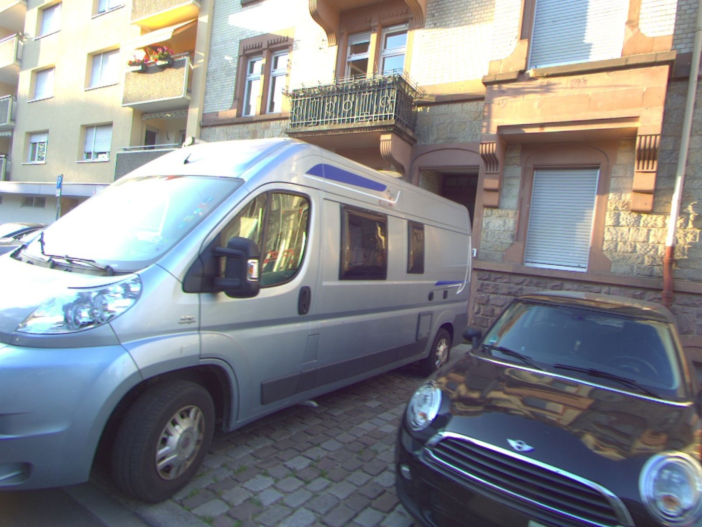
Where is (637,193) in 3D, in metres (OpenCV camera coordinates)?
(4.79, -1.12, 6.95)

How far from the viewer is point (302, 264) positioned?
343 centimetres

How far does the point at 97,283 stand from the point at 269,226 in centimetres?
120

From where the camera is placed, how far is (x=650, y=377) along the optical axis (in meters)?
3.24

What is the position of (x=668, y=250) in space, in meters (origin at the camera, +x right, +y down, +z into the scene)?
(5.07, -0.20, 6.60)

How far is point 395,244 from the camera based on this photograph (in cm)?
463

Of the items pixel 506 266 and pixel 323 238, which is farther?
pixel 506 266

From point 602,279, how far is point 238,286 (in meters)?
6.64

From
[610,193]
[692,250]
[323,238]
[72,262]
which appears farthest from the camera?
[610,193]

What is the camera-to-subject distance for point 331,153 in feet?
12.5

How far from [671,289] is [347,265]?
551cm

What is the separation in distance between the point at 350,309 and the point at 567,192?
585 cm

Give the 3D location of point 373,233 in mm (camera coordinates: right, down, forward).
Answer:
(248, -313, 4668)

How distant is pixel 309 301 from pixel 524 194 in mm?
6106

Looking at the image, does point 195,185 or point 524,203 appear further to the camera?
point 524,203

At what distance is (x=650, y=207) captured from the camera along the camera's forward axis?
6.84 meters

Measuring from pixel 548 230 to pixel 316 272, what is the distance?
605cm

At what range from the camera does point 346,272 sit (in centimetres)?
386

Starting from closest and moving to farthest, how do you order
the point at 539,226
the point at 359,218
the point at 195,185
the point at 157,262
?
1. the point at 157,262
2. the point at 195,185
3. the point at 359,218
4. the point at 539,226

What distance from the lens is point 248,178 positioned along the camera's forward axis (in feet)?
10.2

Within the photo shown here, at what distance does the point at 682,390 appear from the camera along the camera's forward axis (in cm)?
255

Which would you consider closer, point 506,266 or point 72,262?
point 72,262

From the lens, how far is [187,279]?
8.71 feet
